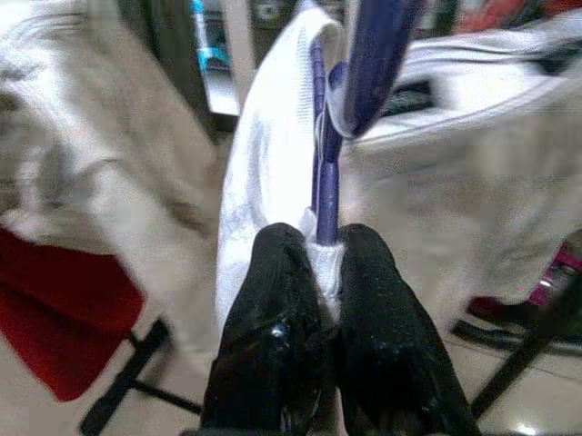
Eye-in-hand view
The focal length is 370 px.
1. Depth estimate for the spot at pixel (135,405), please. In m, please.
Roughly 0.819m from the viewpoint.
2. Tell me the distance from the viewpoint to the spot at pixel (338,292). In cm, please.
It's 7.9cm away.
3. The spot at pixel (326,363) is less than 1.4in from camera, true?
No.
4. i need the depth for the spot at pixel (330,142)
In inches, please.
Depth: 3.4in.
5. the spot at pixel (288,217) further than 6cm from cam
Yes.
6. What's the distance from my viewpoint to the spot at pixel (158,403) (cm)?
It's 82.0cm away.
